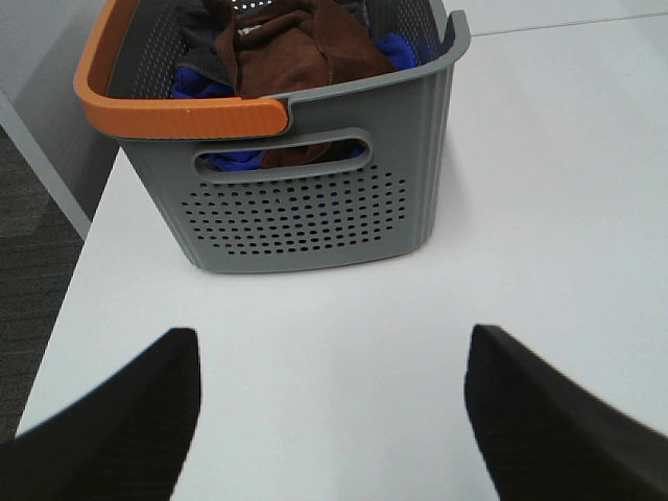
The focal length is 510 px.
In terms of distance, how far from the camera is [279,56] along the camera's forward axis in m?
0.496

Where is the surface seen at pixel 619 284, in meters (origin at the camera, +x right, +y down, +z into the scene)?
(0.232, 0.046, 0.421)

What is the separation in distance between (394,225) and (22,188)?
171.2 centimetres

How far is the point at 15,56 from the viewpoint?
0.543 metres

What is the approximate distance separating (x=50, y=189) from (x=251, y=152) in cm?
31.1

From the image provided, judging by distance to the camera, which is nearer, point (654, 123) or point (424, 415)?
point (424, 415)

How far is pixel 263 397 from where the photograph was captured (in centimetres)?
38.7

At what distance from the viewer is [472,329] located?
40.7cm

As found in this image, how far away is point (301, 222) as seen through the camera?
0.405m

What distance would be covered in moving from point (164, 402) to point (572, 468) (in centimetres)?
6.9

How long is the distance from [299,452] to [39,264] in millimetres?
1411

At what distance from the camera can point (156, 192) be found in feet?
1.271

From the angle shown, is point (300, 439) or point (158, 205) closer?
point (300, 439)

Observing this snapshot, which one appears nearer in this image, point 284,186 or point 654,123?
point 284,186

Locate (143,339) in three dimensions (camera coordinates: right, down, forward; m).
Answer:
(-0.157, 0.093, 0.430)

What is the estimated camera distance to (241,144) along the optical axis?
34.1 centimetres

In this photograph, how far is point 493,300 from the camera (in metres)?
0.423
